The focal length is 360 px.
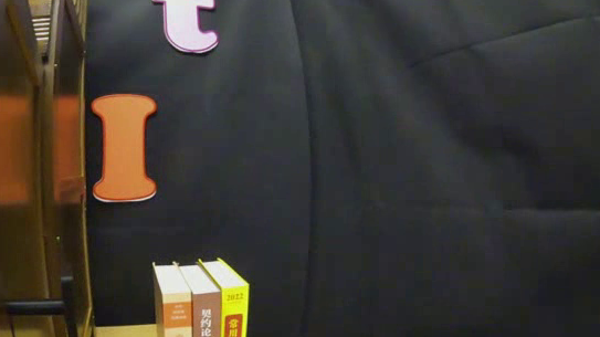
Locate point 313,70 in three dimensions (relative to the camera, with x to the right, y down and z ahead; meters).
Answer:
(0.066, -0.381, 1.209)

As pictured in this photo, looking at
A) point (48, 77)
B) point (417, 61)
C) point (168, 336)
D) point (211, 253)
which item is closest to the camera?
point (48, 77)

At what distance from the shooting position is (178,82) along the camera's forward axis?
3.176 ft

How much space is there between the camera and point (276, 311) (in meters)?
1.088

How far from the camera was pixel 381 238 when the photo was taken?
959 mm

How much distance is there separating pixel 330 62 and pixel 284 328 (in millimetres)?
1000

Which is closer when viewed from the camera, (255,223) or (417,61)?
(417,61)

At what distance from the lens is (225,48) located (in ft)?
3.479

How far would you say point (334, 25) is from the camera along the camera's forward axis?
113.1cm

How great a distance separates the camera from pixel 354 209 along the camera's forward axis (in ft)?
3.438

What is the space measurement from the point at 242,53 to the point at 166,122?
1.211 feet

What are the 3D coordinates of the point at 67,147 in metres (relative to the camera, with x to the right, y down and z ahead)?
(-0.350, -0.041, 0.456)

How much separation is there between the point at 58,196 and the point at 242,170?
2.312ft

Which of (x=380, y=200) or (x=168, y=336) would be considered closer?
(x=168, y=336)

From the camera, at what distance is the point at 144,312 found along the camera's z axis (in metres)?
0.898

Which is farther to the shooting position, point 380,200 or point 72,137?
point 380,200

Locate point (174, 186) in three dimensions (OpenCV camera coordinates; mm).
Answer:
(-351, 57, 946)

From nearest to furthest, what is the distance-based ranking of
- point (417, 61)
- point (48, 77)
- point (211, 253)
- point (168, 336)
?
point (48, 77), point (168, 336), point (417, 61), point (211, 253)

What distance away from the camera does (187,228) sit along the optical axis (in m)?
0.962

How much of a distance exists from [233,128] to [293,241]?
1.451ft

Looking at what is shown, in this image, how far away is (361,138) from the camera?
104.3cm

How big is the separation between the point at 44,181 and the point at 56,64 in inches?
6.87

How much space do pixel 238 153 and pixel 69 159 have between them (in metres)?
0.608
